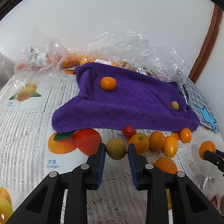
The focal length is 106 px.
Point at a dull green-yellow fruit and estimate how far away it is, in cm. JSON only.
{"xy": [116, 149], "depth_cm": 11.3}
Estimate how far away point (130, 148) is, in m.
0.110
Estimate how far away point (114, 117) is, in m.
0.173
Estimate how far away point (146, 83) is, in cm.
35.8
